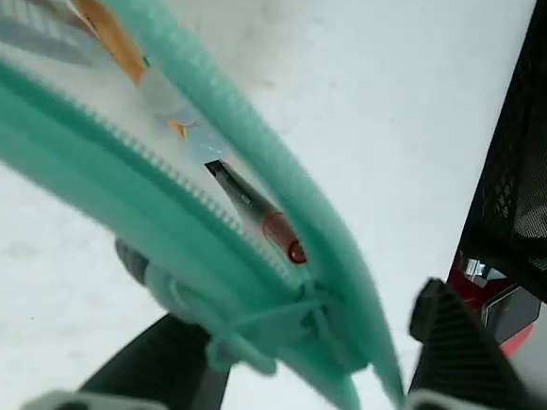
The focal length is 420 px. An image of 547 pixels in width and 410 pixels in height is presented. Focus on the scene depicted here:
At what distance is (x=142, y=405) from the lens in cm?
7.6

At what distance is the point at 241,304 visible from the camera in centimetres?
9.5

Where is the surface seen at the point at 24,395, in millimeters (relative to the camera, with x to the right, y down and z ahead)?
(-183, 140, 313)

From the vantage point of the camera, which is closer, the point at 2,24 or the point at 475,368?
the point at 475,368

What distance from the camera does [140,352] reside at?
0.092 metres

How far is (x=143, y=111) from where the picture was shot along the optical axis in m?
0.283

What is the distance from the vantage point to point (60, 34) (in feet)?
0.799

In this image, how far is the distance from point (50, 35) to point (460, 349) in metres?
0.256

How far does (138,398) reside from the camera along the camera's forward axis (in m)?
0.082

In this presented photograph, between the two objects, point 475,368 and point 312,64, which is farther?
point 312,64

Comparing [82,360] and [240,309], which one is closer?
[240,309]

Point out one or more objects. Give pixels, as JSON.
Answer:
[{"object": "red band", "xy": [266, 223]}]

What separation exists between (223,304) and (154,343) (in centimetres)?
1.9

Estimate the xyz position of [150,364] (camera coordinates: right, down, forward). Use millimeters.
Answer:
(-26, 34, 90)

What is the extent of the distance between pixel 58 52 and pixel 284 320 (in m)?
0.225

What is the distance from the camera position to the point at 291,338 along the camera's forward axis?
100 mm

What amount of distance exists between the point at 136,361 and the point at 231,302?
0.023m

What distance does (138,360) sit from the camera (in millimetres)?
90
